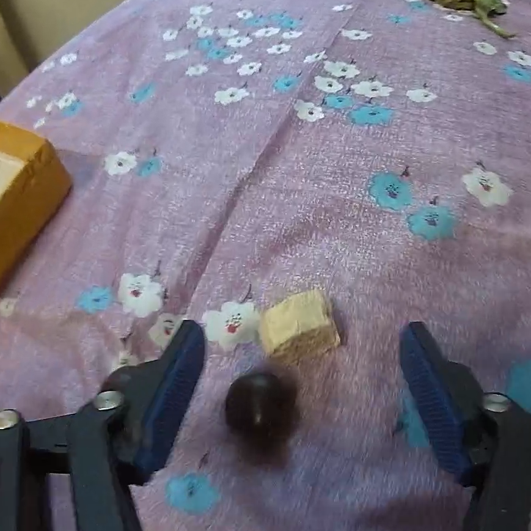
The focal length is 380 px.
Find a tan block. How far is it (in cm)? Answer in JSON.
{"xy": [297, 325], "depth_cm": 12.3}
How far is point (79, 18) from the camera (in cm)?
127.3
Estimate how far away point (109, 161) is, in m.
0.233
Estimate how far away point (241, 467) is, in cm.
11.7
